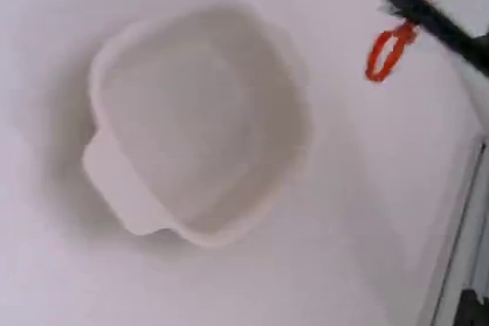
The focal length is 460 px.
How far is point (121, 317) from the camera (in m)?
0.27
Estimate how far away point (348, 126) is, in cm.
50.7
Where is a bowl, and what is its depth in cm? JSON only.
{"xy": [193, 130], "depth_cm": 34.2}
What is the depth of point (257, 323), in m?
0.35
